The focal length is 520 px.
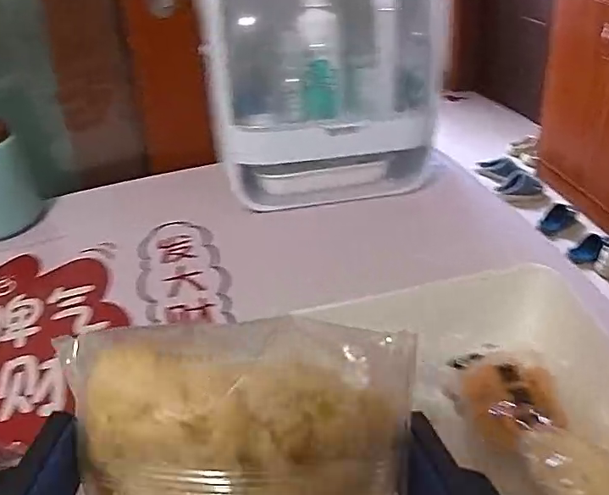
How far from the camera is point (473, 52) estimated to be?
3.061m

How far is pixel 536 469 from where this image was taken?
27.1 cm

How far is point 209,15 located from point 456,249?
1.151ft

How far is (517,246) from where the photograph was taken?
0.547m

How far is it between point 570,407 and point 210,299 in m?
0.336

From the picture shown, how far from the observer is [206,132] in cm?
71.4

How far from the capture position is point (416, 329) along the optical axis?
375 millimetres

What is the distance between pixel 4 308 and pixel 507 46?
10.112 ft

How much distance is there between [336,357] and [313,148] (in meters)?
0.465

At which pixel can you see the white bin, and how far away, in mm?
[489, 291], 378 mm

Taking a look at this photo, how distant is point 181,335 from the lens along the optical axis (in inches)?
4.37

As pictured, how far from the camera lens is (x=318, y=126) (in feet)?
1.771

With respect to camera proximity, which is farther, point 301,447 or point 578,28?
point 578,28

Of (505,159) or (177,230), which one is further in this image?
(505,159)

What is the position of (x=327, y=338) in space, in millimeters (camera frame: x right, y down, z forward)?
(5, 19, 107)

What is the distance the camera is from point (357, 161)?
58.7 centimetres

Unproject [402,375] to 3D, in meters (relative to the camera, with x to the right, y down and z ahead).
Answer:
(0.021, 0.026, 0.103)

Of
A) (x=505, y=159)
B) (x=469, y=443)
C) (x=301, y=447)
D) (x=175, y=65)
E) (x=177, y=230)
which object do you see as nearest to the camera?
(x=301, y=447)
